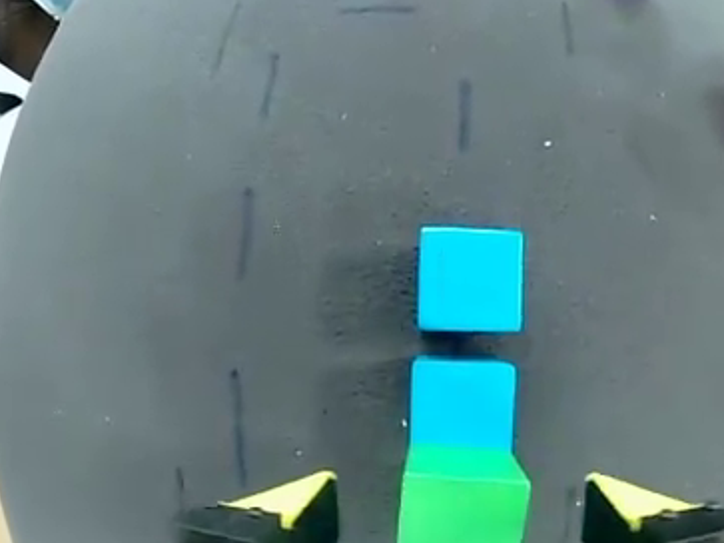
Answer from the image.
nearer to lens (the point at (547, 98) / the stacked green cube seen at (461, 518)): the stacked green cube seen at (461, 518)
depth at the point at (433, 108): 0.158 metres
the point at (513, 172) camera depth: 0.150 metres
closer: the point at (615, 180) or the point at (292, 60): the point at (615, 180)
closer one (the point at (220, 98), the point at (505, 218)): the point at (505, 218)
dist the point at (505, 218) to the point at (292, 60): 0.118 metres
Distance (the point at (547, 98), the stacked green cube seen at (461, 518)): 0.157 metres
